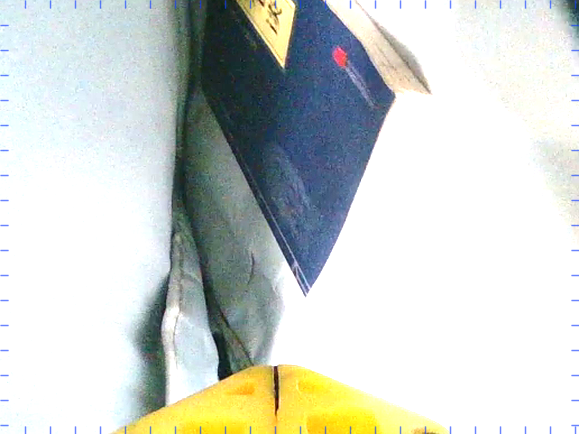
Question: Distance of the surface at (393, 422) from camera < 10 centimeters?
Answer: yes

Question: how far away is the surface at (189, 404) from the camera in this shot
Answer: The depth is 7.2 centimeters.

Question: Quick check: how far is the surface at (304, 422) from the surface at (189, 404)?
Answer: The distance is about 2.0 centimeters.

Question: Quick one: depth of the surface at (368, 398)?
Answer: Looks like 7.4 centimeters.

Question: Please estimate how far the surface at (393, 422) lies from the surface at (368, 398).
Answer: About 0.8 centimeters.

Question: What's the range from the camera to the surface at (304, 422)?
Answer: I'd estimate 6.8 centimeters.

